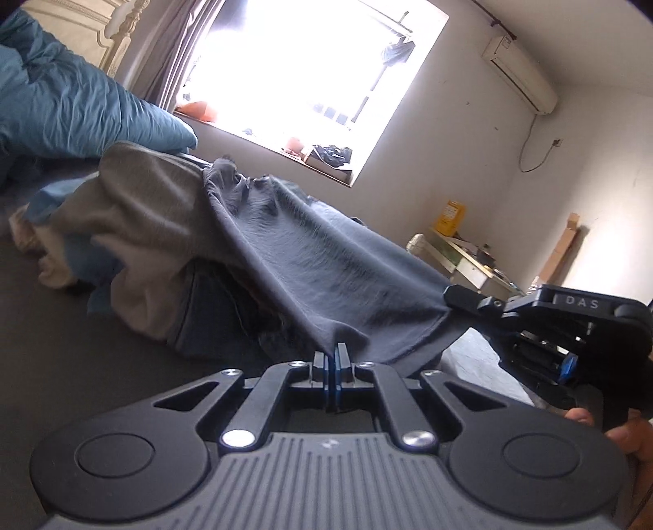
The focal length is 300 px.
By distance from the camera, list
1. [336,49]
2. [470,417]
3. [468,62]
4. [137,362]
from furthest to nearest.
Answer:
[336,49]
[468,62]
[137,362]
[470,417]

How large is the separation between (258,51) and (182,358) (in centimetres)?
264.6

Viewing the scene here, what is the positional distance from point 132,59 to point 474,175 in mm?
2668

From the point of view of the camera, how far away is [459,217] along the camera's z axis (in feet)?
6.861

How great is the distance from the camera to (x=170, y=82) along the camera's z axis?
1.419 m

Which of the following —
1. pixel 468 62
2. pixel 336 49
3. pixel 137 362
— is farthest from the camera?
pixel 336 49

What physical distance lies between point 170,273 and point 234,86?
8.076ft

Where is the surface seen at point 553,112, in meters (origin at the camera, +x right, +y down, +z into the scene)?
(1.968, -1.442, 1.774)

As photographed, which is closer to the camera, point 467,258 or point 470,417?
point 470,417

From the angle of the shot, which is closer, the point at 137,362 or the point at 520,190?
the point at 137,362

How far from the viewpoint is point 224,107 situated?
2.068 metres

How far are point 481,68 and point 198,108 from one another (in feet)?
7.189

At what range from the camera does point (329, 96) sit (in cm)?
237.4

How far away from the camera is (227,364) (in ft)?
1.252

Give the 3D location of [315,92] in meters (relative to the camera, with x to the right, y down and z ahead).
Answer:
(-0.105, -1.641, 2.321)

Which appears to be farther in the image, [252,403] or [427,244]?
[427,244]

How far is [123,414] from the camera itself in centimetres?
6.1

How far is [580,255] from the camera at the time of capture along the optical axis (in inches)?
57.59

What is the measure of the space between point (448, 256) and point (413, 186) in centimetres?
58.5

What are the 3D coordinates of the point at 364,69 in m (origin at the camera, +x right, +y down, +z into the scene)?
(0.331, -1.857, 2.217)

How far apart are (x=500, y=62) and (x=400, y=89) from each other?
3.007ft

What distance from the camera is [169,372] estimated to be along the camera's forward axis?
319mm

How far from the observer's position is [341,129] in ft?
8.315
